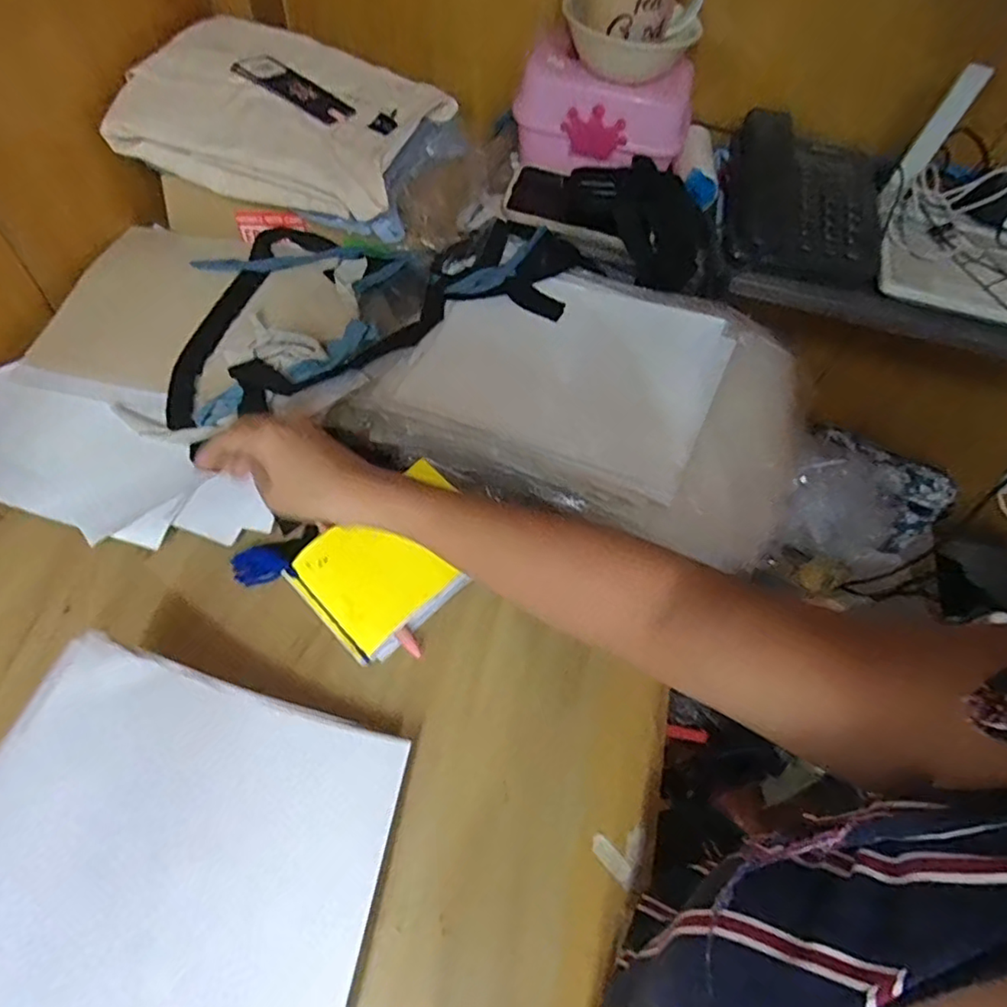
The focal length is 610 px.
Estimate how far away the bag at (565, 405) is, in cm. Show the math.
Opposite edges: (335, 404), (766, 552)
Real span ≈ 41.1 cm
Apparent span = √((766 − 335)² + (552 − 404)²) = 456 px
Distance = focal length × real span / apparent span = 610 × 41.1 / 456 = 55.0 cm
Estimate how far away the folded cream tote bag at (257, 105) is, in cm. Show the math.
Opposite edges: (115, 94), (389, 201)
Real span ≈ 28.7 cm
Apparent span = √((389 − 115)² + (201 − 94)²) = 294 px
Distance = focal length × real span / apparent span = 610 × 28.7 / 294 = 59.5 cm
